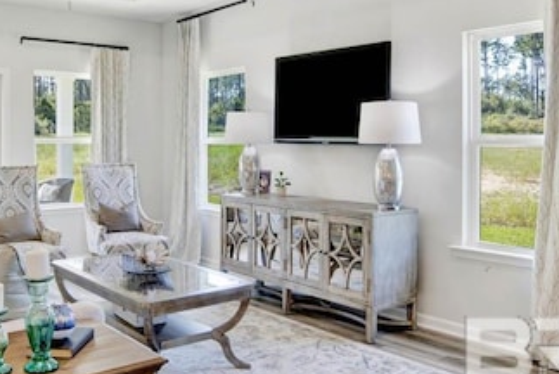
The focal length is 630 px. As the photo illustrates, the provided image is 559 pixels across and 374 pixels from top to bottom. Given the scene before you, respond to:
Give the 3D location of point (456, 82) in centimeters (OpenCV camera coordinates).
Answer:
(119, -72, 441)

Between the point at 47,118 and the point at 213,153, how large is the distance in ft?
5.89

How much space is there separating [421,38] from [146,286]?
8.55ft

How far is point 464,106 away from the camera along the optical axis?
4386 millimetres

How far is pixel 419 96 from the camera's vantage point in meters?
4.61

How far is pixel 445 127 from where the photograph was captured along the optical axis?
4486 millimetres

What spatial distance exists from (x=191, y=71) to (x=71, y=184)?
1.77 meters

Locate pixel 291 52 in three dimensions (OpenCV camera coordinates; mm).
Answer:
(98, -1190, 5519)

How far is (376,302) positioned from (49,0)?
4154mm

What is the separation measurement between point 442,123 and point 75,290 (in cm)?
310

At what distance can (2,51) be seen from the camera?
234 inches

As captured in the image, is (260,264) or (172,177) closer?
(260,264)

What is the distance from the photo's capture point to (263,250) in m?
5.08

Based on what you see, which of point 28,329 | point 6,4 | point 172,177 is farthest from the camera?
point 172,177

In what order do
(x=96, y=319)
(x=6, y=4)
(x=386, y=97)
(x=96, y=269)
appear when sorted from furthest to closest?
(x=6, y=4), (x=386, y=97), (x=96, y=269), (x=96, y=319)

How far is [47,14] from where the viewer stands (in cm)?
621

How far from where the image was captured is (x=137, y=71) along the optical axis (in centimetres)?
696

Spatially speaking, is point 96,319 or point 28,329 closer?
point 28,329

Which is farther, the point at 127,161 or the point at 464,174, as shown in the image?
the point at 127,161

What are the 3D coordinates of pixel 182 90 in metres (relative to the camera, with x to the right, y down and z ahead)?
(-1.05, -1.04, 6.63)

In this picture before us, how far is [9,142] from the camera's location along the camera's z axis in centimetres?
606

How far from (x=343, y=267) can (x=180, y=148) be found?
9.34ft

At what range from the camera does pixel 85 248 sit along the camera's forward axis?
21.9 ft
